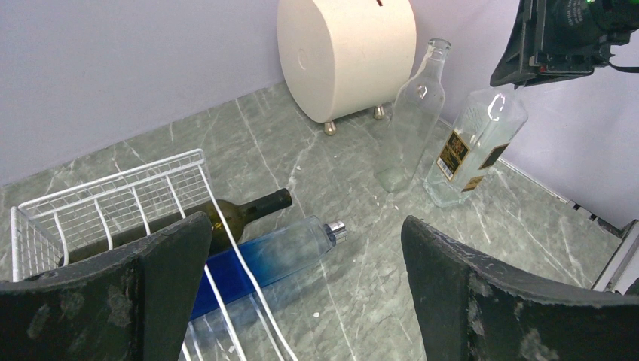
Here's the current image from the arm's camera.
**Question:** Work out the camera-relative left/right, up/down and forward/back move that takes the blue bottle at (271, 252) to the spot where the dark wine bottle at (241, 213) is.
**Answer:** Left 0.050 m, up 0.043 m and forward 0.054 m.

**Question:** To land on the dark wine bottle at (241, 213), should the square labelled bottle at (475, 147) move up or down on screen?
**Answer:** Down.

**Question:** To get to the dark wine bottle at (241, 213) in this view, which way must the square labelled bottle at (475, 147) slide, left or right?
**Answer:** Left.

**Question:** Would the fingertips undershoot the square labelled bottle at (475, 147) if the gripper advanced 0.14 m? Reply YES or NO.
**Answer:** YES.

